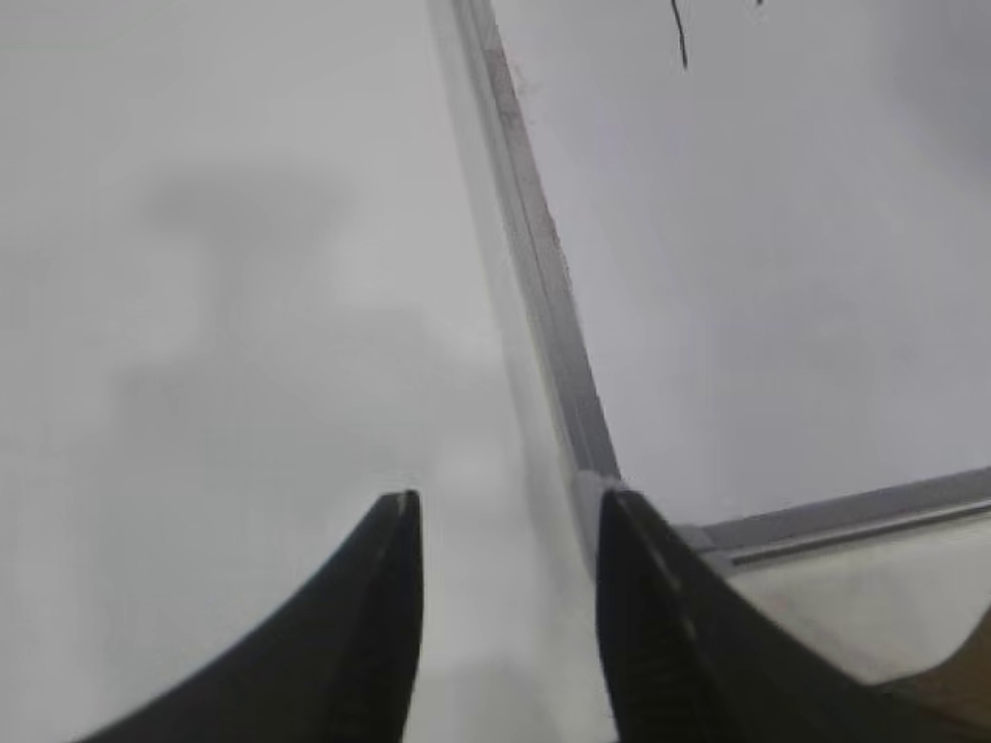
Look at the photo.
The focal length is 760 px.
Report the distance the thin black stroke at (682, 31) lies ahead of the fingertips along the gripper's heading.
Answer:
0.345m.
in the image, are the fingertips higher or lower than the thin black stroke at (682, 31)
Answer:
Lower.
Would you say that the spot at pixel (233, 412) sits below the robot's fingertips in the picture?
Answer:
No.
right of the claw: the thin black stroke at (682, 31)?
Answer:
Yes.
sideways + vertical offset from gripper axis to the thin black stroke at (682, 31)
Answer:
Right by 0.095m and up by 0.086m.
